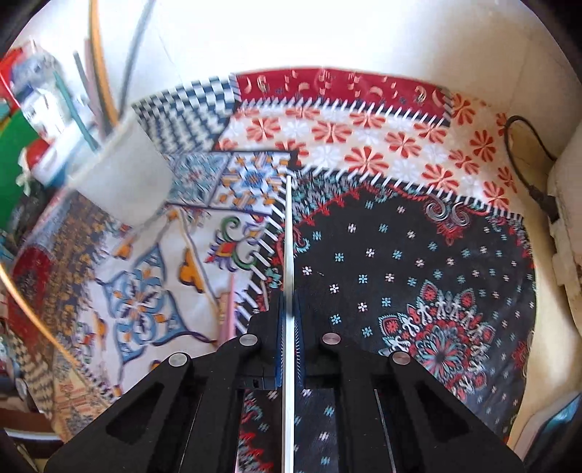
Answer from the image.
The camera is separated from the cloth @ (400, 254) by 5.7 inches.
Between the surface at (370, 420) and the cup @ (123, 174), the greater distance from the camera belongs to the cup @ (123, 174).
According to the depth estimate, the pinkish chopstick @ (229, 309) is 5.9 inches from the camera.
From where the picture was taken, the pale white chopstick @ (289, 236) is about 5.9 inches away.
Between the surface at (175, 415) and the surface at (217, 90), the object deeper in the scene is the surface at (217, 90).
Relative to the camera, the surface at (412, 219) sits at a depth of 6.1 inches.
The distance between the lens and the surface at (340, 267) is 5.9 inches.
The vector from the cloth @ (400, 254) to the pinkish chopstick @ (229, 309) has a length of 5.0 inches.
